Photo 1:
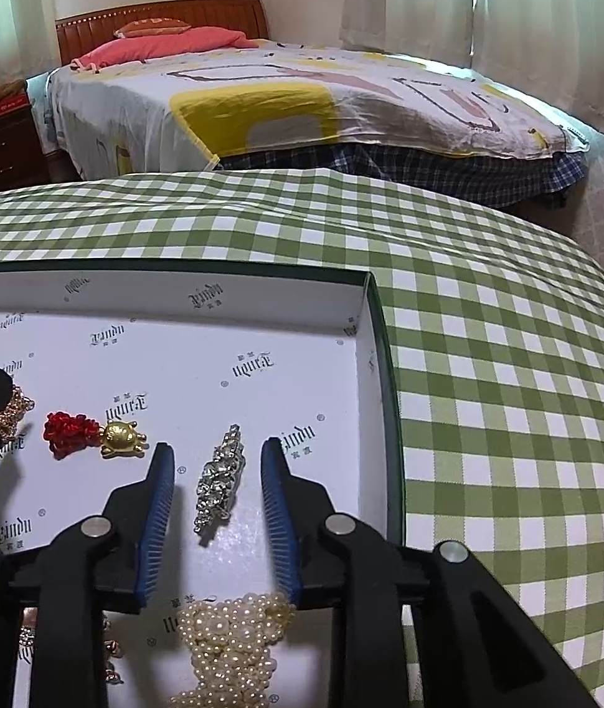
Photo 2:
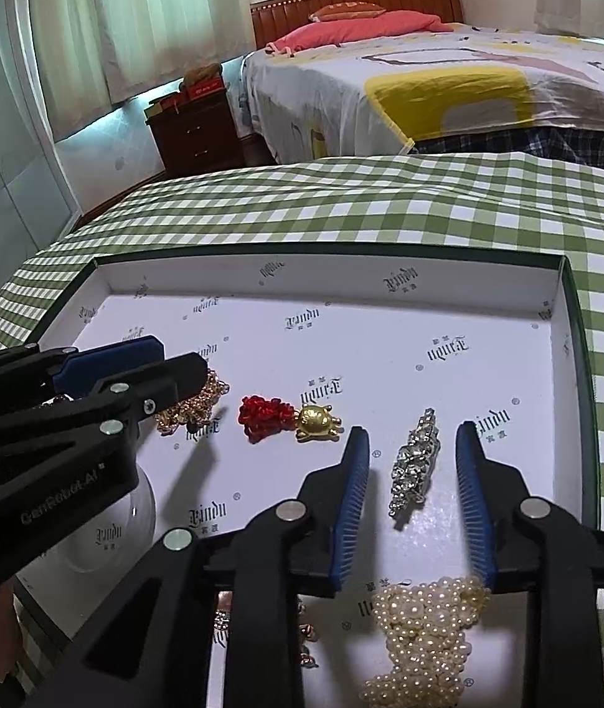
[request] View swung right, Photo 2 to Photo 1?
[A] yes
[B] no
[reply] [A] yes
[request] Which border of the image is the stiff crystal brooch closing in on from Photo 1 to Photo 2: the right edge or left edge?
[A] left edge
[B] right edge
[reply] [B] right edge
